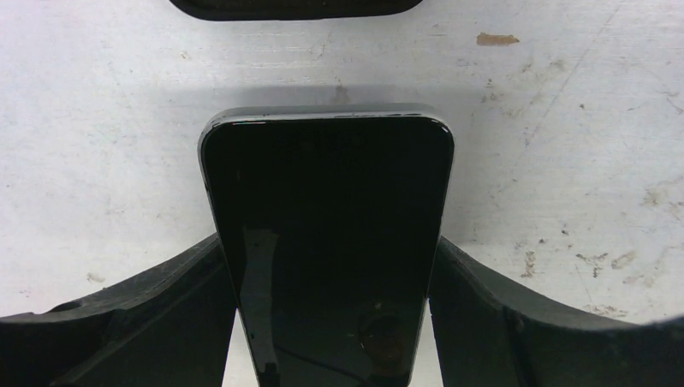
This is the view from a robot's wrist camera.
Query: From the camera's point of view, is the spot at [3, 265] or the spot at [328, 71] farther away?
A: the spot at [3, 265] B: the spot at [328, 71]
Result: A: the spot at [3, 265]
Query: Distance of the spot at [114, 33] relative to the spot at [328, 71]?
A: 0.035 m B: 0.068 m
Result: B: 0.068 m
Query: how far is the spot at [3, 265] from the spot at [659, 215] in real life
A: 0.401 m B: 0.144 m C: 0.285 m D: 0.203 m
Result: C: 0.285 m
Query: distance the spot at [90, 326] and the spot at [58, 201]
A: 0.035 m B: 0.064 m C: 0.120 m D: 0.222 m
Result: C: 0.120 m
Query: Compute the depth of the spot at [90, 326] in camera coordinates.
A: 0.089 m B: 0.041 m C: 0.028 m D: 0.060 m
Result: D: 0.060 m
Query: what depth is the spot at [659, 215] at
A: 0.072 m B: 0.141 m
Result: B: 0.141 m
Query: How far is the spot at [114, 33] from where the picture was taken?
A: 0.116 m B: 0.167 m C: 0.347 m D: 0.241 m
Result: A: 0.116 m
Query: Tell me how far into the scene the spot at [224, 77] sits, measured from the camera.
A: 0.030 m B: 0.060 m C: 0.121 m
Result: C: 0.121 m
